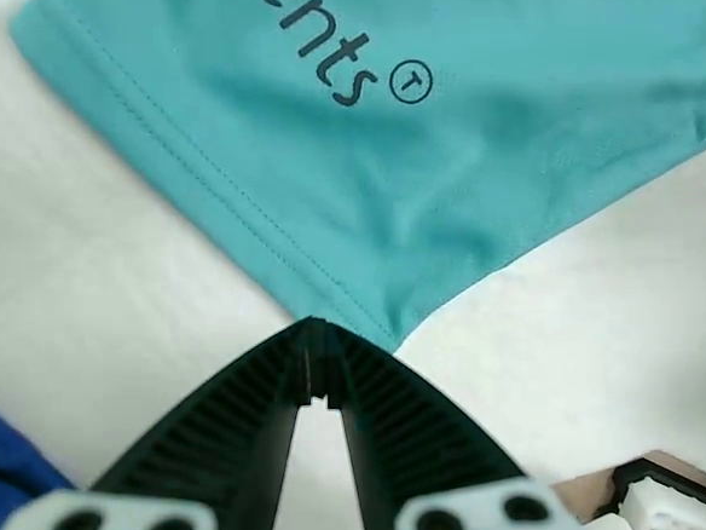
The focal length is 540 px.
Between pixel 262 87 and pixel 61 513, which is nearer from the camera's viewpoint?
pixel 61 513

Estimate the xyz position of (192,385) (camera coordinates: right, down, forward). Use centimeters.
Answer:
(-6.4, 4.8, 21.9)

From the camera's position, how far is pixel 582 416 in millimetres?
239

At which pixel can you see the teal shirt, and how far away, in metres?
[452, 148], 0.174 metres

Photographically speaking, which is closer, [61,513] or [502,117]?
[61,513]

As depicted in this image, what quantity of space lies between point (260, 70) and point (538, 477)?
0.708 ft

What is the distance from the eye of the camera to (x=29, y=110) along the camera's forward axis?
0.164 metres

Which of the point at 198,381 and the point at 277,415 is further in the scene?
the point at 198,381

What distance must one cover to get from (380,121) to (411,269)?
0.177 feet

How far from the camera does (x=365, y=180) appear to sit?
179mm

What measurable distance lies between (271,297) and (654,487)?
0.202 metres

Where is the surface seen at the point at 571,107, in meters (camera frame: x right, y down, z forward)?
(0.067, -0.049, 0.169)

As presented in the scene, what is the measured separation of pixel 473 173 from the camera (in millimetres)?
179

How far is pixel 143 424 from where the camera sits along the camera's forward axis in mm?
228

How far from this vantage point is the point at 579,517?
10.96 inches

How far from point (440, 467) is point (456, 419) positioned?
1.2 cm

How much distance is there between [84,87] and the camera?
6.35 inches

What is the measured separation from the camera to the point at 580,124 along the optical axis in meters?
0.171
